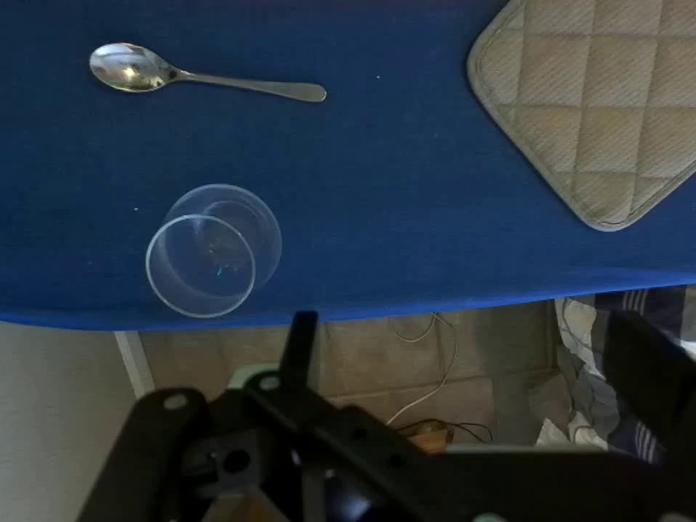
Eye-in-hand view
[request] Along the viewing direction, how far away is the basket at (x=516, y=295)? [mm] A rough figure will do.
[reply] Not found.
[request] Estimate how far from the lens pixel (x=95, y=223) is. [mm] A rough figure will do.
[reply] 455 millimeters.
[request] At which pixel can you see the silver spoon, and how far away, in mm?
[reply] (x=209, y=78), 420 millimeters
